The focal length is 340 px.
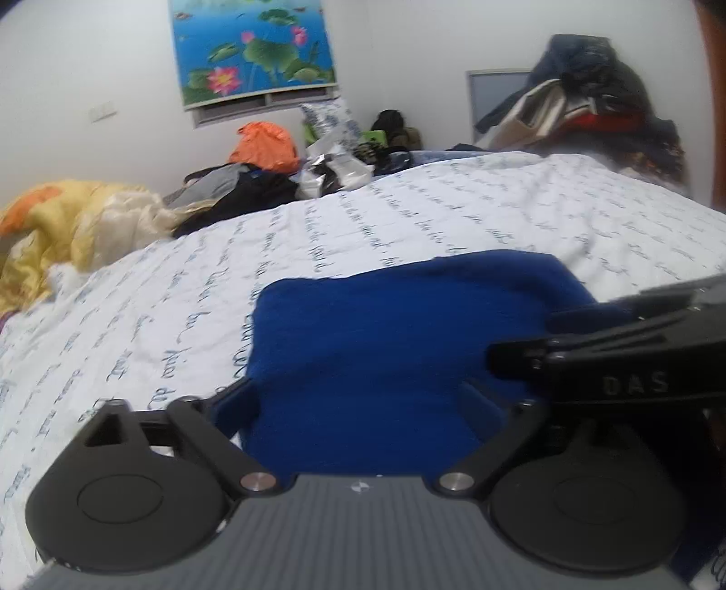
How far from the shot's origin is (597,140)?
3.991 ft

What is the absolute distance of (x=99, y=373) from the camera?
0.794ft

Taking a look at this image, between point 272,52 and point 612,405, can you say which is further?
point 272,52

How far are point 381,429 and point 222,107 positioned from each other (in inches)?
99.80

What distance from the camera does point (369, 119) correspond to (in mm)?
2785

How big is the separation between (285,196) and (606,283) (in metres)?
0.714

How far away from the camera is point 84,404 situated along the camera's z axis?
20.4cm

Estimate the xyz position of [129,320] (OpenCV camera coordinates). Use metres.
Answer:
(-0.259, 0.016, 0.328)

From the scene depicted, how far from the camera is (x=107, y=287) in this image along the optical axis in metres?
0.459

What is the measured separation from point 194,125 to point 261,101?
56.3 centimetres

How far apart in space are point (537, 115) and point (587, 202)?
1339 mm

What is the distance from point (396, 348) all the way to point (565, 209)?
41.4cm

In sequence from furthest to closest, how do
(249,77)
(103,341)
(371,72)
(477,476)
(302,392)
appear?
(371,72), (249,77), (103,341), (302,392), (477,476)

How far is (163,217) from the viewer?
687 millimetres

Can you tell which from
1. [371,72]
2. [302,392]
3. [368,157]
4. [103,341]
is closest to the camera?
[302,392]

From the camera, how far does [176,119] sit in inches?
70.49

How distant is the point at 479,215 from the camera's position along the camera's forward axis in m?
0.458

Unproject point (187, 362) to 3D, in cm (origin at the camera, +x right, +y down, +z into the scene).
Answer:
(-12.8, 4.3, 23.6)

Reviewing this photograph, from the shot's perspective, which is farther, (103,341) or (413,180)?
(413,180)

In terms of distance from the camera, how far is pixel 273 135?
4.898 feet

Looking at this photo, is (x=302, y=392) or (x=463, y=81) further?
(x=463, y=81)

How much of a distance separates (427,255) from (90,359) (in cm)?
38.4

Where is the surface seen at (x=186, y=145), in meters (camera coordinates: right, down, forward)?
(-1.135, -1.094, 1.905)
